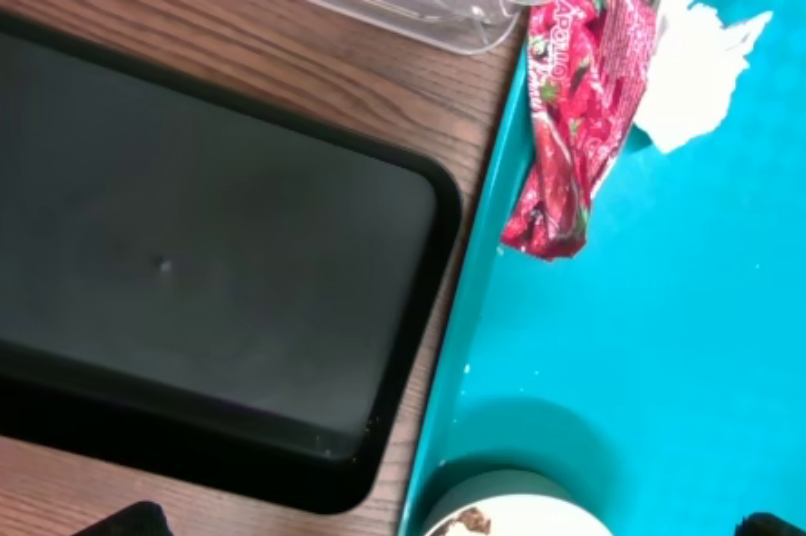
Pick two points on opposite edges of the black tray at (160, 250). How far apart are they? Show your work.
Real size ≈ 19.3 cm
Opposite edges: (82, 454), (177, 75)
Size in the image = sqrt((177 - 82)^2 + (454 - 75)^2) = 391 px
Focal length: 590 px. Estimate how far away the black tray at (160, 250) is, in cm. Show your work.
Depth = focal length * real size / size in the image = 590 * 19.3 / 391 = 29.1 cm
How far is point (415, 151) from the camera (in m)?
0.290
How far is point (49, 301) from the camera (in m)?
0.299
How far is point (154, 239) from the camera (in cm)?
29.3
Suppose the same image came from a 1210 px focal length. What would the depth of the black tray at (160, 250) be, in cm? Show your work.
Depth = focal length * real size / size in the image = 1210 * 19.3 / 391 = 59.7 cm
